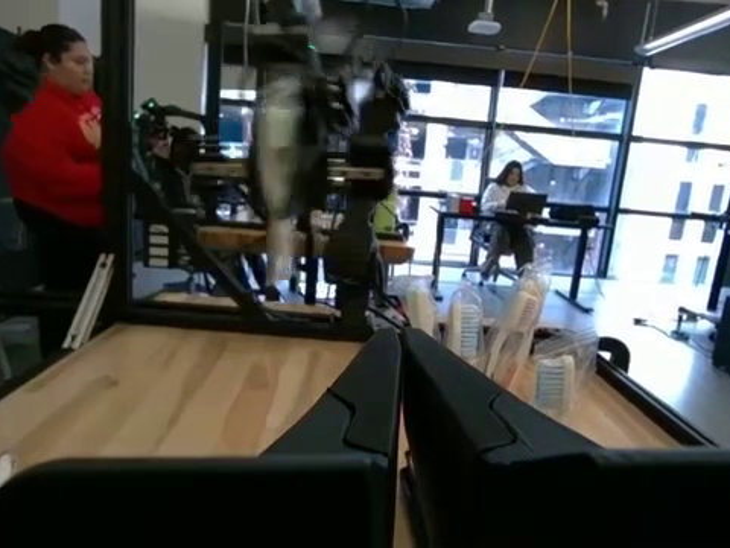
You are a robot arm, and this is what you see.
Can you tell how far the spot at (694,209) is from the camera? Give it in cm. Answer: 431.5 cm
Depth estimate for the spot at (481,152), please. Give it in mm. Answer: 4410 mm
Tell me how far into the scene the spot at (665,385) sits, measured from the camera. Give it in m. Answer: 2.709 m
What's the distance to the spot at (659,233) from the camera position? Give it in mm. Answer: 4394 mm
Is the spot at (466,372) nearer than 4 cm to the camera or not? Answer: no
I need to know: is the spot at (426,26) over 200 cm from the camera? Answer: yes
